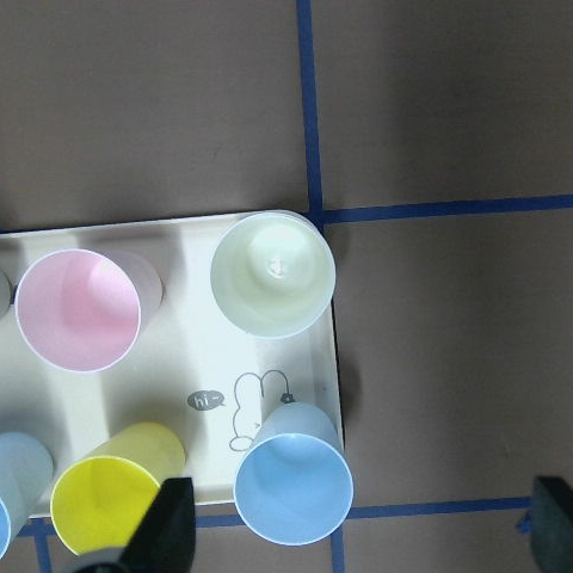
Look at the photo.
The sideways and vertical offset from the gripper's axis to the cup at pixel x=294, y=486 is 3.7 centimeters to the left and 11.6 centimeters down.
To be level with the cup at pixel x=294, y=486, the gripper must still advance 23.6 centimeters.
